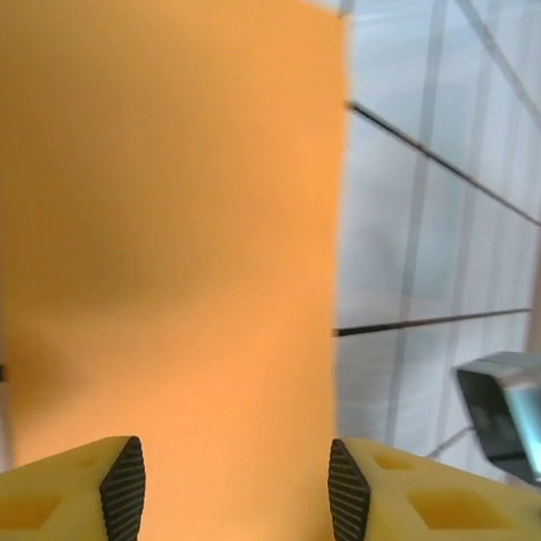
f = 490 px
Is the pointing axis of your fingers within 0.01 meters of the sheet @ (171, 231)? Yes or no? No.
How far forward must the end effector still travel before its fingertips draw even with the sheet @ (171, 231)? 6 centimeters from the fingertips.
